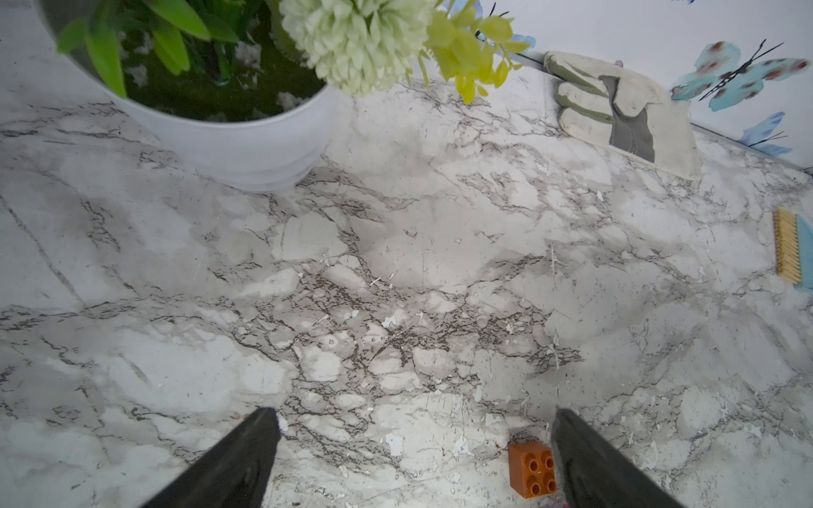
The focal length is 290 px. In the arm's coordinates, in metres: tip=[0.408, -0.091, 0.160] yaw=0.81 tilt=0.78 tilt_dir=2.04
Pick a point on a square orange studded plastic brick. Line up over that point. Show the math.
Square orange studded plastic brick: pixel (529, 456)
Going straight down, the gripper lands at: (354, 372)
Error right in the image: about 0.148 m
Error up in the image: about -0.067 m
Image right, in the arm's axes = (cos(yaw), sin(yaw)) = (cos(0.81), sin(0.81)) = (0.689, 0.724)
Image up, in the arm's axes = (-sin(yaw), cos(yaw)) = (-0.724, 0.689)
Move = error right * image right + error up * image up = 0.148 * (0.689, 0.724) + (-0.067) * (-0.724, 0.689) = (0.150, 0.061) m
New position = tip + move = (0.408, -0.091) + (0.150, 0.061) = (0.558, -0.030) m
Distance to move = sqrt(0.150^2 + 0.061^2) = 0.162 m
Lined up to begin with (within 0.02 m)? 0.162 >= 0.02, so no
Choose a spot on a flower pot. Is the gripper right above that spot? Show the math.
Flower pot: pixel (258, 155)
Going straight down, the gripper lands at: (354, 372)
Error right in the image: about -0.067 m
Error up in the image: about 0.114 m
Image right, in the arm's axes = (cos(yaw), sin(yaw)) = (cos(0.81), sin(0.81)) = (0.689, 0.724)
Image up, in the arm's axes = (-sin(yaw), cos(yaw)) = (-0.724, 0.689)
Move = error right * image right + error up * image up = -0.067 * (0.689, 0.724) + 0.114 * (-0.724, 0.689) = (-0.129, 0.030) m
New position = tip + move = (0.408, -0.091) + (-0.129, 0.030) = (0.279, -0.061) m
Distance to move = sqrt((-0.129)^2 + 0.030^2) = 0.132 m
Lined up (within 0.02 m)? 0.132 >= 0.02, so no
